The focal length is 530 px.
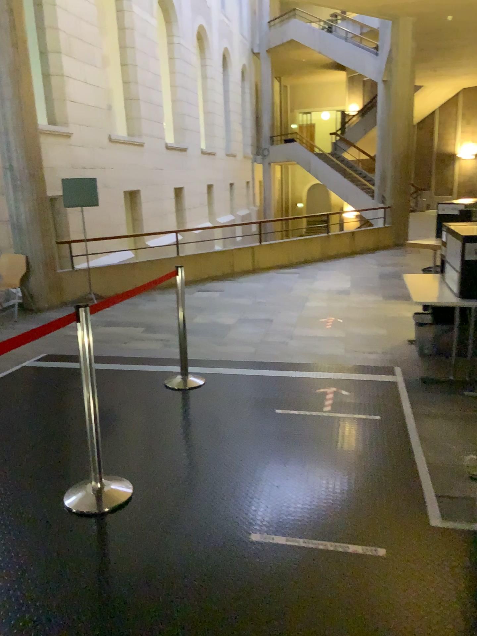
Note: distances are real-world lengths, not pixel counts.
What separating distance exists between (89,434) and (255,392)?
1782mm

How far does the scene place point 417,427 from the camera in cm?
359

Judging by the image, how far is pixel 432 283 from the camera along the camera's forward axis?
15.7 ft

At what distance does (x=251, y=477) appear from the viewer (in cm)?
289

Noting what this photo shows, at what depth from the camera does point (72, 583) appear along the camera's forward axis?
210cm

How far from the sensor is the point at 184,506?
262 centimetres

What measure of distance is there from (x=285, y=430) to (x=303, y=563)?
1.34m

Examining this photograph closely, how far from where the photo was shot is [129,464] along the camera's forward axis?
3059 mm

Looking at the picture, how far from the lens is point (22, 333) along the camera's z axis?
7.21 feet

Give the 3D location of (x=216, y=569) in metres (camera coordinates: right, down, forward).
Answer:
(-0.09, 1.06, 2.17)

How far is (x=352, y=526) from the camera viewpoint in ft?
7.95

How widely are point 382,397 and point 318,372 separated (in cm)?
77

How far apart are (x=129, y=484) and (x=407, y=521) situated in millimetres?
1418

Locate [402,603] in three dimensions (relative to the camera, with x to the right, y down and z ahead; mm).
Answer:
(606, 1075, 1942)

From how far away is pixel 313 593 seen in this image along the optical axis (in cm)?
202

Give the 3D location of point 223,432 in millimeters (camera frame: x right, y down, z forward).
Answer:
(-91, 799, 3484)

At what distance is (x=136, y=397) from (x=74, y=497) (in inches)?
64.2

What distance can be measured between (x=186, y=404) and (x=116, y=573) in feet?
6.22
